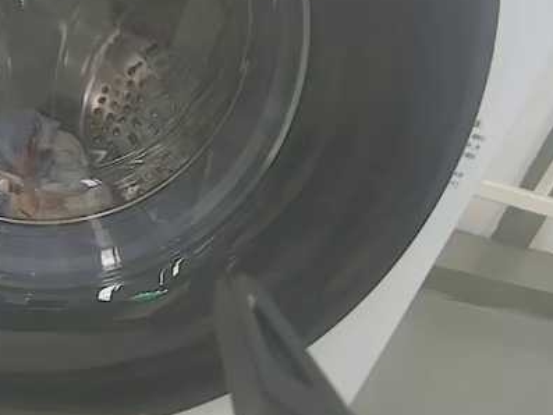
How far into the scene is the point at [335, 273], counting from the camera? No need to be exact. 43 cm.
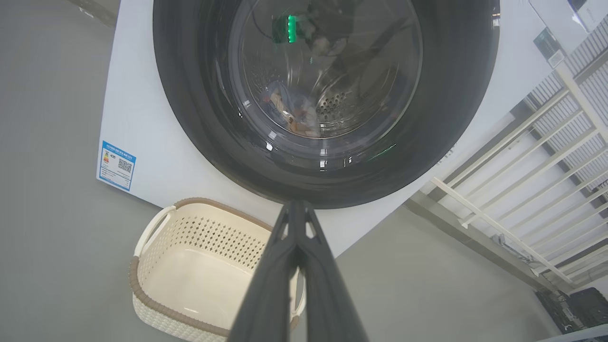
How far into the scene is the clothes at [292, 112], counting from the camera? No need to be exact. 41 cm.
